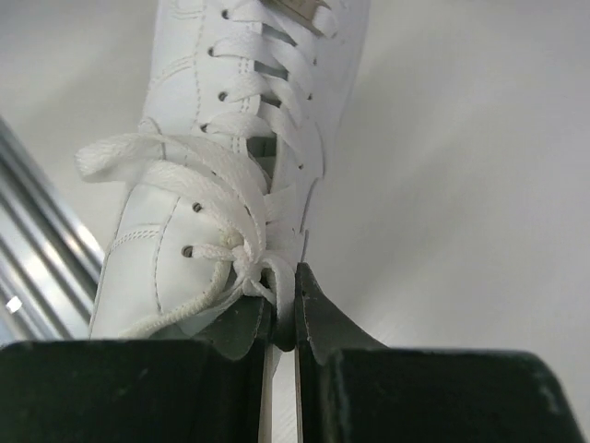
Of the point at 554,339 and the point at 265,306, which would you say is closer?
the point at 265,306

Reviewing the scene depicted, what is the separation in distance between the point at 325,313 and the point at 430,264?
27.8 centimetres

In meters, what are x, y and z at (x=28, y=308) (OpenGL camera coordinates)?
(-0.287, -0.090, -0.384)

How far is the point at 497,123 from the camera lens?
353mm

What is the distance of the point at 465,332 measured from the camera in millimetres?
332

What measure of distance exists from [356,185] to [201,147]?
0.864 ft

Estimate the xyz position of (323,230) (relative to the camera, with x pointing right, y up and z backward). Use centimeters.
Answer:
(2.8, -0.6, -36.0)

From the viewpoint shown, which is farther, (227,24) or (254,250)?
(227,24)

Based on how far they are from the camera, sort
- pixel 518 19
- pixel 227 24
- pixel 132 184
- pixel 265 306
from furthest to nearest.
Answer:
pixel 518 19 → pixel 227 24 → pixel 132 184 → pixel 265 306

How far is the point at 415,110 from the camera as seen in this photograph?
14.35 inches

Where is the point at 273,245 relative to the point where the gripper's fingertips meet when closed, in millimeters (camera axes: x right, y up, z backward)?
(-3, 13, 29)

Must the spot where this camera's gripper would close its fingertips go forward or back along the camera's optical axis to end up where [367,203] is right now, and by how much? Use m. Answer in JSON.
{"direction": "forward", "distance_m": 0.209}

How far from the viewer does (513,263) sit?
1.100ft

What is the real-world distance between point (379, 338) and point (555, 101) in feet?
0.943

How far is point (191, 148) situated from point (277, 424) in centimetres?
8.2

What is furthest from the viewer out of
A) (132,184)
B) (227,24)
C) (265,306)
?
(227,24)

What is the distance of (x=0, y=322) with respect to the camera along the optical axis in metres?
0.384

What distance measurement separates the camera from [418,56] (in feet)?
1.218

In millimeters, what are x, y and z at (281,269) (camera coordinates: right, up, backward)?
(-4, -14, -113)

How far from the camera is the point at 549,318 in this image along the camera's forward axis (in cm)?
32.6

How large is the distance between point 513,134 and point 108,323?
38.1cm

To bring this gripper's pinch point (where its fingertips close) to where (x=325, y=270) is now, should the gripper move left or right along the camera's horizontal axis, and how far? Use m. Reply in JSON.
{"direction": "right", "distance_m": 0.034}

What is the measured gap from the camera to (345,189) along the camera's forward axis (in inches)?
14.26

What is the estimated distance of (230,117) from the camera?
13.0cm

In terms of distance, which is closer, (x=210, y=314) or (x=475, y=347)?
(x=210, y=314)

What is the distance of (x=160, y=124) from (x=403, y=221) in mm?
269

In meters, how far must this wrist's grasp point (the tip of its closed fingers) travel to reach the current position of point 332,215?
0.217
